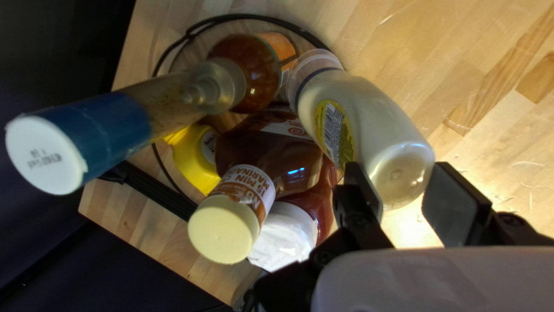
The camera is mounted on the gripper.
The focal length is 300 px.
The distance from the camera to the pale bottle located at (376, 126) is 150 mm.
The yellow bottle located at (197, 158) lies at roughly 300 mm from the camera.
Between the surface at (250, 100) and the surface at (431, 46), the object deeper in the scene is the surface at (431, 46).
The estimated depth of the sauce bottles located at (265, 144) from the camera is 225 mm.
Checking the surface at (489, 143) against the surface at (241, 222), the farther from the camera turns out to be the surface at (489, 143).
Along the optical axis, the surface at (189, 277) is offset behind the surface at (514, 15) by 247 mm.
The distance separating the pale bottle located at (376, 126) and the surface at (431, 46) is roughly 201 mm.
